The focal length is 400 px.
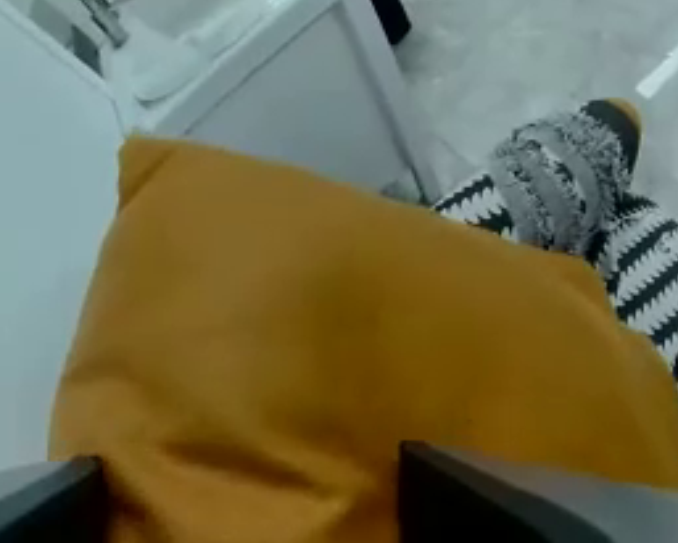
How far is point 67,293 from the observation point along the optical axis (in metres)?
0.25

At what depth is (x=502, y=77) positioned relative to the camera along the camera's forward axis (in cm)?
133.3

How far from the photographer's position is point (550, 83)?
1264 millimetres

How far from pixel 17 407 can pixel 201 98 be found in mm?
586

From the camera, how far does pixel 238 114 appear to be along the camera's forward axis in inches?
27.16

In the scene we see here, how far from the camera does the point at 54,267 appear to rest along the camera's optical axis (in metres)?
0.25

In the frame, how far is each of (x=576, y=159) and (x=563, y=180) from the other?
42 mm

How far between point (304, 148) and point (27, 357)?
29.12 inches

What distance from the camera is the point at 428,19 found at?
5.128 feet

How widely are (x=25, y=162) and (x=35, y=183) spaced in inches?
1.14

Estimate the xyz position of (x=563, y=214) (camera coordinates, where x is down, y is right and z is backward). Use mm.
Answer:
(-80, 326, -566)

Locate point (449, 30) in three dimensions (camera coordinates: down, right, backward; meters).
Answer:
(-0.961, 0.482, -1.498)

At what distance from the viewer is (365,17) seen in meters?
0.68

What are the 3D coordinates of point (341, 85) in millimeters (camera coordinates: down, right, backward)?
(-374, 16, -772)

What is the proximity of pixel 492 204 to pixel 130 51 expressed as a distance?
32.49 inches

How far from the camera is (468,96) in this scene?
1347 mm

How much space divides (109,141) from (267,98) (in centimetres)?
31.3

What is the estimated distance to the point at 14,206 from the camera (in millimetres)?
243
